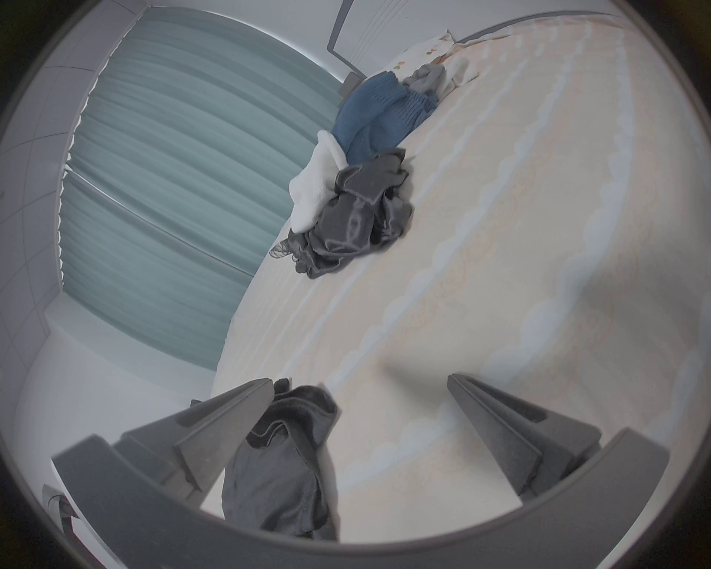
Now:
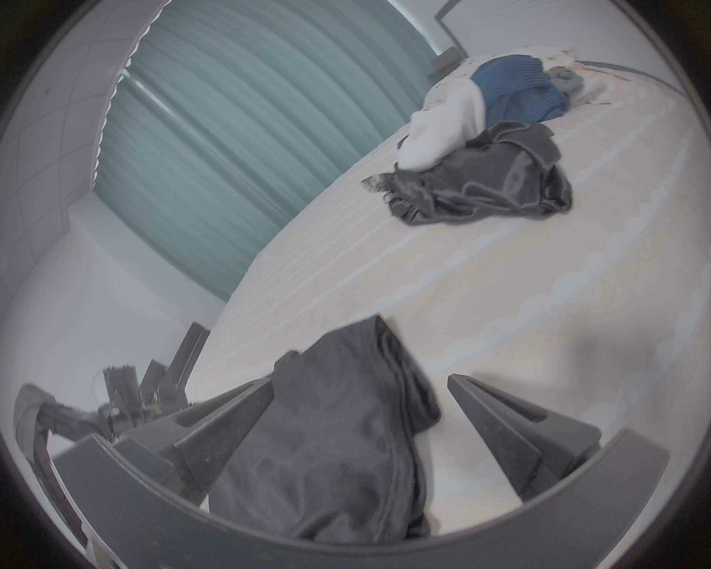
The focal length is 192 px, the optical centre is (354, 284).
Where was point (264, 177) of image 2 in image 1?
[218, 244]
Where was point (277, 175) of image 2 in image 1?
[229, 238]
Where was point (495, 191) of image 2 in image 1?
[342, 242]
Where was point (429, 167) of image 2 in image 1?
[311, 227]
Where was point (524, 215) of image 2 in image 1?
[371, 252]
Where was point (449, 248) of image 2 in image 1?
[329, 296]
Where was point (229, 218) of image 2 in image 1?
[197, 290]
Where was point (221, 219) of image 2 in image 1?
[189, 293]
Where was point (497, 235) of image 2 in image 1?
[355, 276]
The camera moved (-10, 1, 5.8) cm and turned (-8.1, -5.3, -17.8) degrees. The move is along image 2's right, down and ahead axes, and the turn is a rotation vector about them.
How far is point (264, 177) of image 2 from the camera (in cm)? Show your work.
Same point in image 1: (218, 244)
Lens distortion: too large to triangulate
Depth by eye ≈ 132.0 cm
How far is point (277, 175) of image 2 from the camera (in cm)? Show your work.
Same point in image 1: (229, 238)
Lens distortion: too large to triangulate
Depth by eye ≈ 131.9 cm
